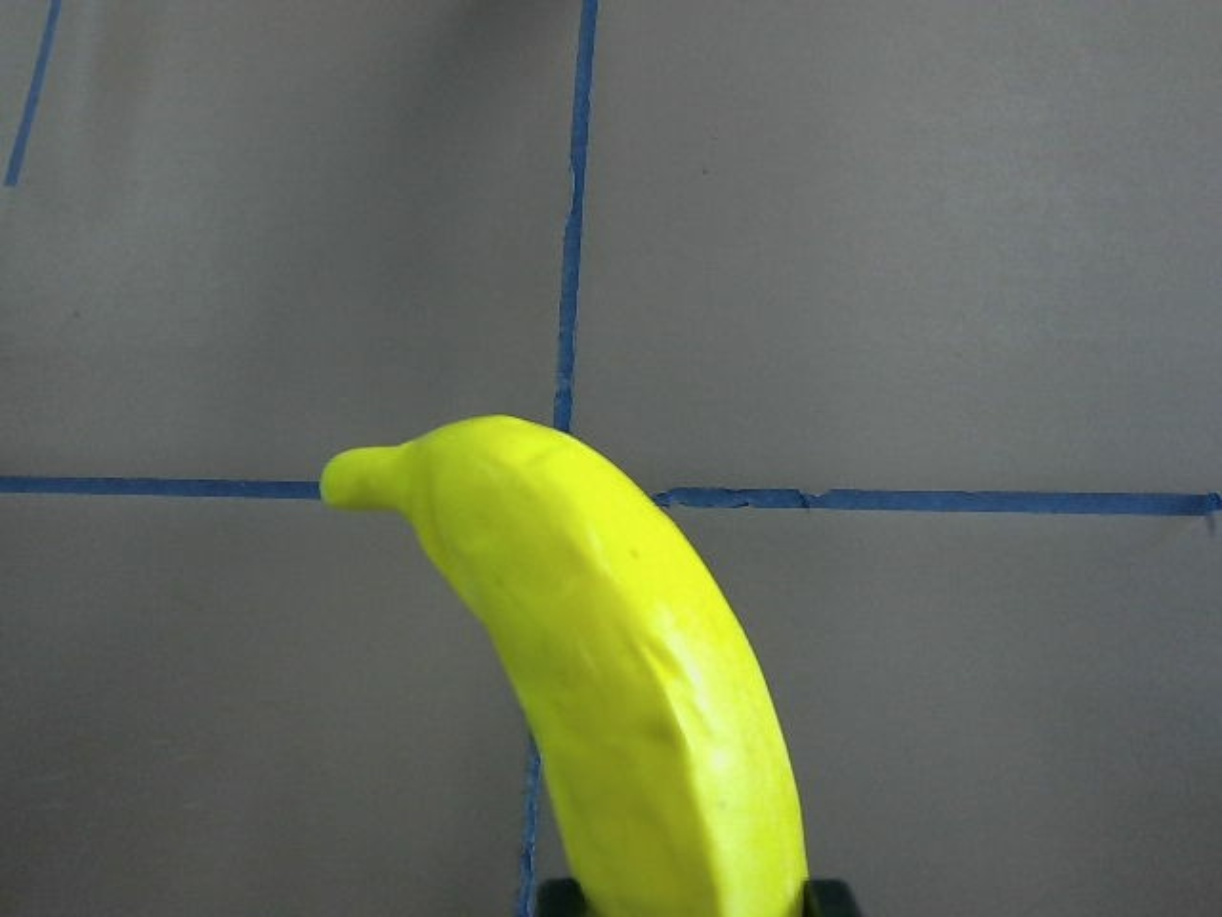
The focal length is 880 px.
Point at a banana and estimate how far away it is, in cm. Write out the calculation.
Pixel: (625, 654)
Edge pixels: (526, 712), (716, 588)
Size in pixels = sqrt((716 - 526)^2 + (712 - 588)^2) = 227 px
Real size ≈ 3.6 cm
Depth = focal length * real size / size in pixels = 880 * 3.6 / 227 = 14.0 cm
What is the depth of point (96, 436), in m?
0.530
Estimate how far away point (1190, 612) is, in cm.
39.1
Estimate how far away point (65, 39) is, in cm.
62.0
